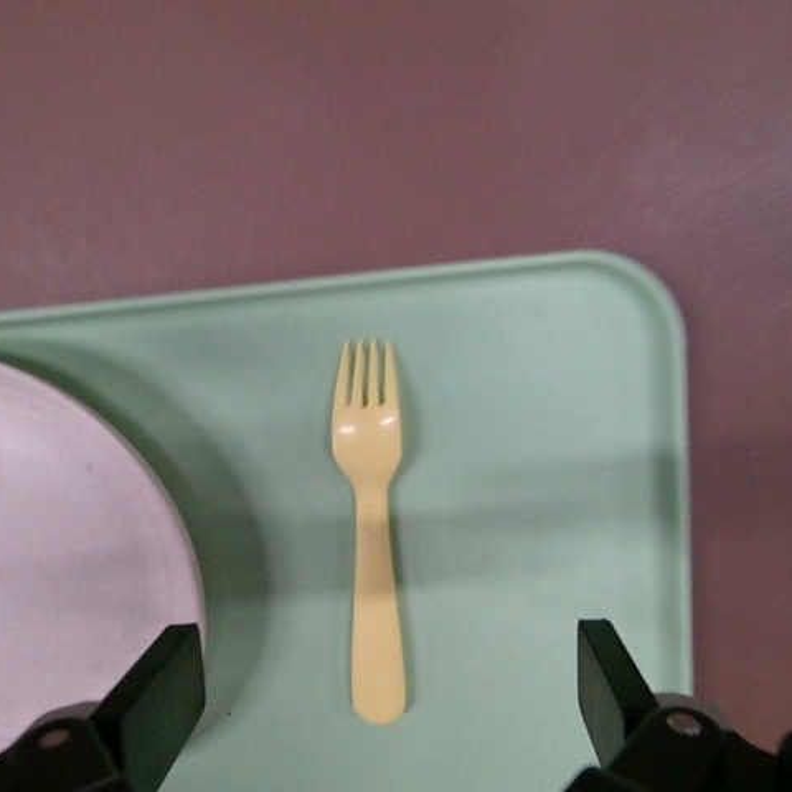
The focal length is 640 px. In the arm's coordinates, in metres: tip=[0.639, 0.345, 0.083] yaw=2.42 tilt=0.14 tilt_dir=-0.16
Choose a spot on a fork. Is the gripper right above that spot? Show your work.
Fork: at (372, 527)
Where the gripper would land: (427, 515)
Gap right in the picture ≈ -0.021 m
Gap up in the picture ≈ -0.002 m
Picture right, in the arm's axes = (cos(yaw), sin(yaw)) = (cos(2.42), sin(2.42)) = (-0.751, 0.661)
Picture up, in the arm's axes = (-sin(yaw), cos(yaw)) = (-0.661, -0.751)
Move = gap right × picture right + gap up × picture up = -0.021 × (-0.751, 0.661) + (-0.002) × (-0.661, -0.751) = (0.017, -0.012) m
Target = tip + move = (0.639, 0.345) + (0.017, -0.012) = (0.656, 0.333) m
Length of the move = √(0.017² + (-0.012)²) = 0.021 m
Lined up (within 0.02 m)? 0.021 ≥ 0.02, so no
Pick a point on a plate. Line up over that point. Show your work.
Plate: at (33, 527)
Where the gripper would land: (427, 515)
Gap right in the picture ≈ -0.160 m
Gap up in the picture ≈ -0.007 m
Picture right, in the arm's axes = (cos(yaw), sin(yaw)) = (cos(2.42), sin(2.42)) = (-0.751, 0.661)
Picture up, in the arm's axes = (-sin(yaw), cos(yaw)) = (-0.661, -0.751)
Move = gap right × picture right + gap up × picture up = -0.160 × (-0.751, 0.661) + (-0.007) × (-0.661, -0.751) = (0.125, -0.101) m
Target = tip + move = (0.639, 0.345) + (0.125, -0.101) = (0.764, 0.244) m
Length of the move = √(0.125² + (-0.101)²) = 0.161 m
Lined up before moving (within 0.02 m)? 0.161 ≥ 0.02, so no
